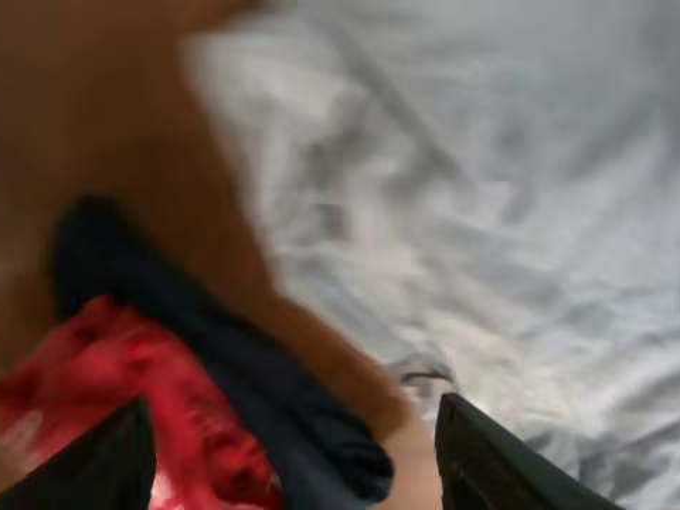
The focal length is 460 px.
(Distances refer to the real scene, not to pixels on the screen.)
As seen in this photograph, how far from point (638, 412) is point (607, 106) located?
0.148 m

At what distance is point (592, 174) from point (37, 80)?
321mm

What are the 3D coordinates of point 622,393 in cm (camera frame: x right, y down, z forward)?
(12.7, 6.3, 21.8)

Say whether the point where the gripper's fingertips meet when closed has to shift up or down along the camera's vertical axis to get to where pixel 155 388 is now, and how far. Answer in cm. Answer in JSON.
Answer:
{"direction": "down", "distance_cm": 4.1}

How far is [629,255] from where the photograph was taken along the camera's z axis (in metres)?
0.171

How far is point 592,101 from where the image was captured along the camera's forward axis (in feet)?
0.495

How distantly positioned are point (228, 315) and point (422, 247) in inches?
6.12

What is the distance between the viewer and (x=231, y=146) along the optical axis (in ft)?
0.804

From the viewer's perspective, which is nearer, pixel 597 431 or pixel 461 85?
pixel 461 85

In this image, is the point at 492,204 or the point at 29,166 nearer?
the point at 492,204

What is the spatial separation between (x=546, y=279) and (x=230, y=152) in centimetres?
16.6

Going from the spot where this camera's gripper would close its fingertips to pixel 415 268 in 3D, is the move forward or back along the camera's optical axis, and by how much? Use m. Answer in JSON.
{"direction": "forward", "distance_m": 0.113}

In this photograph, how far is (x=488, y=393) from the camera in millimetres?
246

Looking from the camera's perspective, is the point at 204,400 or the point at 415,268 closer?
the point at 415,268

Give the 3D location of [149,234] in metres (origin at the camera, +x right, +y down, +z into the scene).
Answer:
(-0.133, -0.014, 0.310)

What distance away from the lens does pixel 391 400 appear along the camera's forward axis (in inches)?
11.24

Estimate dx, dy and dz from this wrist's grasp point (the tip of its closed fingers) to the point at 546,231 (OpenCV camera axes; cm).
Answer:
(8.5, -4.2, 8.1)

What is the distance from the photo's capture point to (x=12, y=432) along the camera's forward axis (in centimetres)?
27.8

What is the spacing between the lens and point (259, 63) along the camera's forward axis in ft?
0.624

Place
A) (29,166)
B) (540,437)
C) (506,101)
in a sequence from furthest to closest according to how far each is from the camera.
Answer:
1. (29,166)
2. (540,437)
3. (506,101)

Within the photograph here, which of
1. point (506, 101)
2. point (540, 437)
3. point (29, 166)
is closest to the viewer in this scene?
point (506, 101)

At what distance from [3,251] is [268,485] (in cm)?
34.7

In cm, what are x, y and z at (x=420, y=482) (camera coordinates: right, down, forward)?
(5.3, 15.2, 31.2)

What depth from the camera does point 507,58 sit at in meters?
0.159

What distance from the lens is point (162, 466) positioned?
0.231m

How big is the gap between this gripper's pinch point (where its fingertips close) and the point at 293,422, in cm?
19.5

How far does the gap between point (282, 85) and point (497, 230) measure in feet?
0.343
